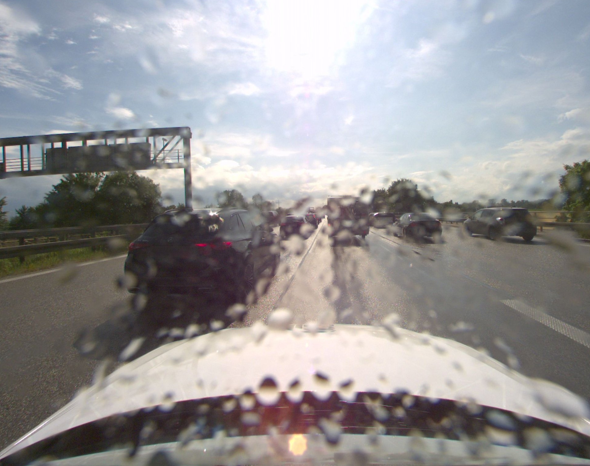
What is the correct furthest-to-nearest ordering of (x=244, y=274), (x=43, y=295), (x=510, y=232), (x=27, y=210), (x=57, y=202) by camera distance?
1. (x=27, y=210)
2. (x=57, y=202)
3. (x=510, y=232)
4. (x=43, y=295)
5. (x=244, y=274)

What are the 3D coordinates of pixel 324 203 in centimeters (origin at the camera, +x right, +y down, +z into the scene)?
(157, -155, 1539)

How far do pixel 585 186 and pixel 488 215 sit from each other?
44.9ft

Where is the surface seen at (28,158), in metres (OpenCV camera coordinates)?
(-21.01, -5.88, 23.98)

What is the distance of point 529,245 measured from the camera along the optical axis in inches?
462

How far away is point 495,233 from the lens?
14.1 metres

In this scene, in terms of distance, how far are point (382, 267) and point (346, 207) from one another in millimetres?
7125

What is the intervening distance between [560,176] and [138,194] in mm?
53595

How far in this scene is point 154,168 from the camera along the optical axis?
21.9m

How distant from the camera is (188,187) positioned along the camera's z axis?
21.8 metres

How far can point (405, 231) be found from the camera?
1520 centimetres

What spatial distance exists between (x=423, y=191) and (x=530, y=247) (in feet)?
194

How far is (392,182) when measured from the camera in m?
68.7

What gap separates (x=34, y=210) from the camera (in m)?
73.2

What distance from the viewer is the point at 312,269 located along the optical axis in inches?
317

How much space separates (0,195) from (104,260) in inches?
1711

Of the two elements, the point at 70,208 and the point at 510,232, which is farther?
the point at 70,208

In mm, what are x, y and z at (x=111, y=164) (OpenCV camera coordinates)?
(-14161, -5264, 23193)

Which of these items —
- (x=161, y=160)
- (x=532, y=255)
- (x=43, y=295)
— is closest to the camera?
(x=43, y=295)

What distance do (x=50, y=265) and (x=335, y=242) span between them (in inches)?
443

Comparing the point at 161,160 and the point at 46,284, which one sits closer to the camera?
the point at 46,284

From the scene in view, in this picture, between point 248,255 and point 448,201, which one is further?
point 448,201

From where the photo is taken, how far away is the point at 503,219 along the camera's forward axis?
44.3ft
